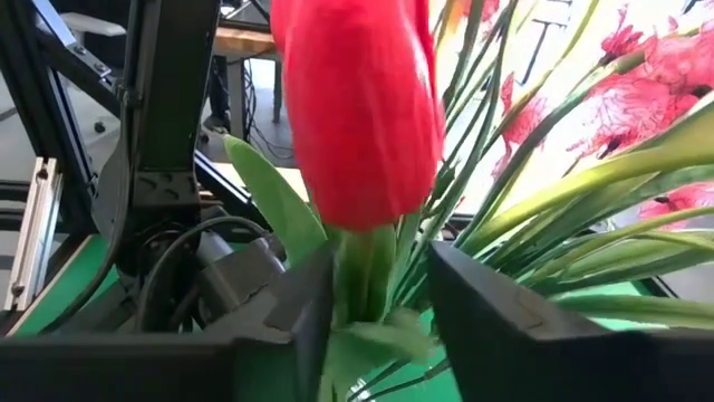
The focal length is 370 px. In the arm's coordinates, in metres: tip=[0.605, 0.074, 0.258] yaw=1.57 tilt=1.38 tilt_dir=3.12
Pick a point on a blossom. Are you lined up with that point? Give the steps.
Blossom: at (363, 105)
Going straight down, the gripper lands at: (390, 262)
Error right in the picture ≈ -0.015 m
Error up in the picture ≈ -0.004 m
Picture right, in the arm's axes = (cos(yaw), sin(yaw)) = (cos(1.57), sin(1.57)) = (0.001, 1.000)
Picture up, in the arm's axes = (-sin(yaw), cos(yaw)) = (-1.000, 0.001)
Move = error right × picture right + error up × picture up = -0.015 × (0.001, 1.000) + (-0.004) × (-1.000, 0.001) = (0.004, -0.015) m
New position = tip + move = (0.605, 0.074) + (0.004, -0.015) = (0.609, 0.059) m
Length of the move = √(0.004² + (-0.015)²) = 0.016 m
Lined up (within 0.02 m)? 0.016 < 0.02, so yes
